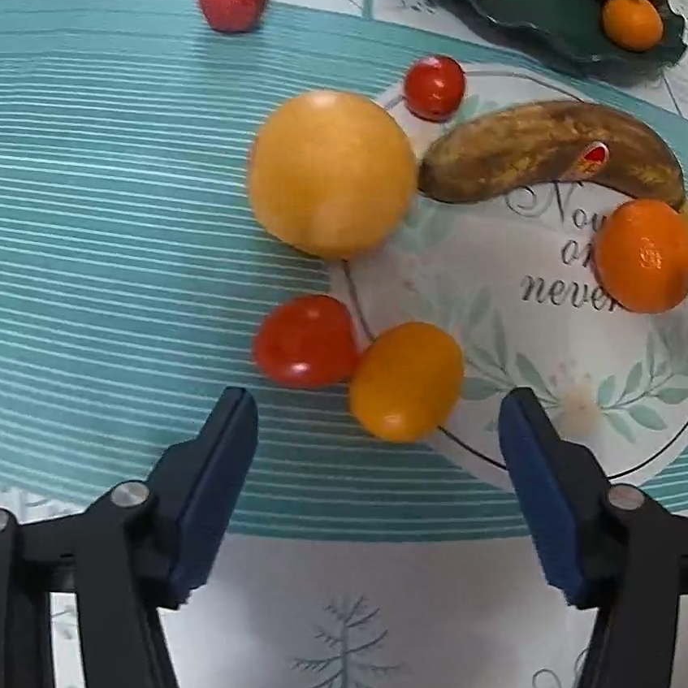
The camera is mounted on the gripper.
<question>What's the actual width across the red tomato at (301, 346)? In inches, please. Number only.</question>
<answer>1.1</answer>
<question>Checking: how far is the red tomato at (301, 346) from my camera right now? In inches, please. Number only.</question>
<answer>5.3</answer>
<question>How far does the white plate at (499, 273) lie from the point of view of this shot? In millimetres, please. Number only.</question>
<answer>185</answer>
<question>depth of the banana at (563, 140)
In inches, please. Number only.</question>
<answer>7.2</answer>
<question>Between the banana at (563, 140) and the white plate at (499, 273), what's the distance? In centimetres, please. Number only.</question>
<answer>5.9</answer>
